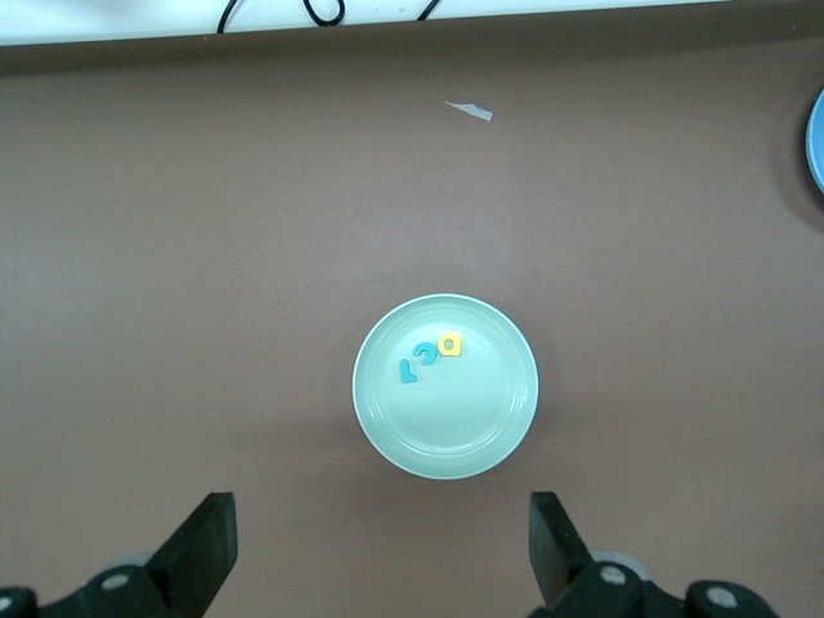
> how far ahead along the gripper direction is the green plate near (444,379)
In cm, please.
38.4 cm
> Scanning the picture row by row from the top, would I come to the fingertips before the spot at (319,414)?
no
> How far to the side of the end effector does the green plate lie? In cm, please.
4.1 cm to the right
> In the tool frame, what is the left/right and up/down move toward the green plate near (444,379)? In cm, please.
4.1 cm to the right / 4.3 cm down
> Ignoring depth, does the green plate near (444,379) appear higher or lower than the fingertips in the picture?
higher
